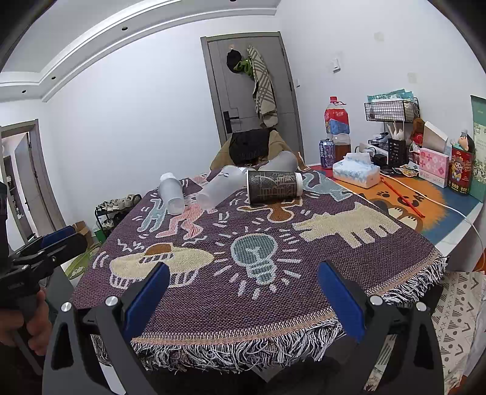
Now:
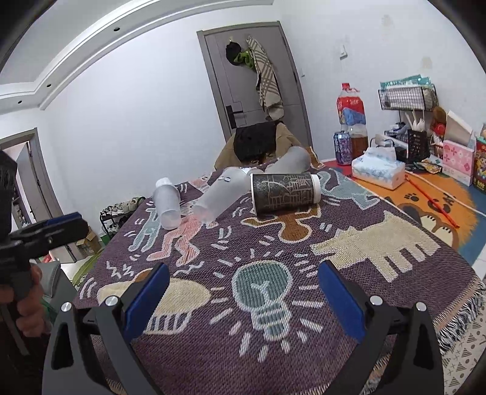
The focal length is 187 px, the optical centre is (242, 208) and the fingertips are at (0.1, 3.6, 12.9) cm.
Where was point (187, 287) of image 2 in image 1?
[194, 253]
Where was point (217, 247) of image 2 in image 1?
[217, 225]
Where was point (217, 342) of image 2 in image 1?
[220, 288]
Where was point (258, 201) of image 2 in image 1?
[251, 192]
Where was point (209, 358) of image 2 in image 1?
[214, 298]
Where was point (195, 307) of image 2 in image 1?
[201, 266]
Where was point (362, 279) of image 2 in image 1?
[331, 246]
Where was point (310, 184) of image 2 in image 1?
[294, 179]
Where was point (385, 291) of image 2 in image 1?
[350, 254]
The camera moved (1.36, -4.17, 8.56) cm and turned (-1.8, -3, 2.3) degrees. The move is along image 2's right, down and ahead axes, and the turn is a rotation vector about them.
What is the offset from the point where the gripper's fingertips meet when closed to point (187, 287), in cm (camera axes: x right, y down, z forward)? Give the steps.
Same point in image 1: (194, 253)
Lens distortion: too large to triangulate
Depth ~ 25.4 cm
Right of the camera ~ -8.4 cm
Down from the camera ~ 11.8 cm
From the fingertips = (right, down, depth) - fingertips = (-8.4, 11.8, 25.4) - (0.1, 3.6, 12.9) = (-8.5, 8.2, 12.5) cm
Would closing now pinch that exact spot? no
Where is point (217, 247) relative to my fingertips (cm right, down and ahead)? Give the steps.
Same point in image 1: (217, 225)
Lens distortion: small
Without the rotation = (217, 225) rotated by (1.8, 3, -2.3) degrees = (228, 220)
Parallax in y = 220 - 247 = -27 px
Pixels from centre = 220 - 208 = 12 px
Depth = (focal length * move down - pixels from centre * move ahead) / parallax = (187 * (-4.17) - 12 * 8.56) / (-27) = (-779.79 - 102.72) / (-27) = -882.51 / (-27) = 32.7 cm
Right of the camera ~ -4.6 cm
Down from the camera ~ 6.9 cm
From the fingertips = (right, down, depth) - fingertips = (-4.6, 6.9, 32.7) - (0.1, 3.6, 12.9) = (-4.7, 3.3, 19.8) cm
Would closing now pinch that exact spot? no
